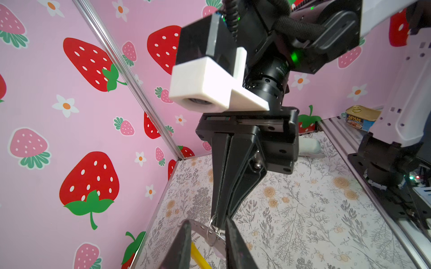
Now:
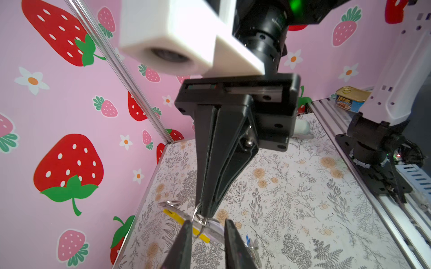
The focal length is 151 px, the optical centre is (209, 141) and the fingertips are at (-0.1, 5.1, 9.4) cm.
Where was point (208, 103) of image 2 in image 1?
[223, 131]
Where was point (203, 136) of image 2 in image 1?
[218, 158]
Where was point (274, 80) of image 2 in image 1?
[276, 115]
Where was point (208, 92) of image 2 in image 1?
[223, 122]
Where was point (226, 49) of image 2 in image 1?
[238, 95]
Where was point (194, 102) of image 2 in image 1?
[211, 130]
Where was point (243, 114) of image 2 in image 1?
[252, 141]
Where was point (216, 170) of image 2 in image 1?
[229, 186]
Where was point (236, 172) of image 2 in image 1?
[246, 191]
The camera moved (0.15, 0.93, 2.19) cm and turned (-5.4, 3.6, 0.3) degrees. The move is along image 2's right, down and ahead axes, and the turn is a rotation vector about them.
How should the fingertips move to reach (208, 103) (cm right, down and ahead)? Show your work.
Same point in image 1: (223, 131)
Lens distortion: small, but non-square pixels can throw off triangulation
Depth by eye: about 12.0 cm
Right of the camera = (x - centre x) * depth / focal length = (208 - 209) * 12.0 / 151 = -0.1 cm
Down from the camera = (y - centre y) * depth / focal length = (103 - 141) * 12.0 / 151 = -3.0 cm
From the fingertips = (right, down, depth) - fingertips = (-0.1, -3.0, 12.0) - (-0.1, 5.1, 9.4) = (0.0, -8.1, 2.6) cm
Would closing now pinch that exact spot? no
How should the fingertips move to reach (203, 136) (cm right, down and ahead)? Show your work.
Same point in image 1: (218, 158)
Lens distortion: small, but non-square pixels can throw off triangulation
Depth by eye: about 11.8 cm
Right of the camera = (x - centre x) * depth / focal length = (203 - 209) * 11.8 / 151 = -0.5 cm
Down from the camera = (y - centre y) * depth / focal length = (136 - 141) * 11.8 / 151 = -0.4 cm
From the fingertips = (right, down, depth) - fingertips = (-0.5, -0.4, 11.8) - (-0.1, 5.1, 9.4) = (-0.4, -5.5, 2.4) cm
Would closing now pinch that exact spot? no
